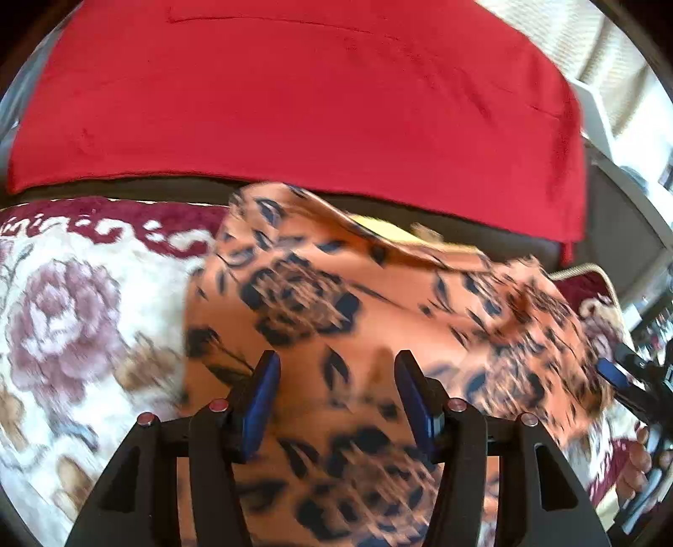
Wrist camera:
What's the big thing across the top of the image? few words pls a plain red cloth
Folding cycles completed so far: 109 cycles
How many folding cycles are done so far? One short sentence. 109 folding cycles are done so far.
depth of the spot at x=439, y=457 From the viewpoint of this photo, the spot at x=439, y=457 is 64 mm away.
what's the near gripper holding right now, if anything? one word Nothing
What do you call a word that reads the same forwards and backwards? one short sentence A word that reads the same both ways is called a palindrome.
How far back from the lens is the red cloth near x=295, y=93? The z-distance from the camera to the red cloth near x=295, y=93 is 244 mm.
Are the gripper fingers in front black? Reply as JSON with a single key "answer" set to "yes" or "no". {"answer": "yes"}
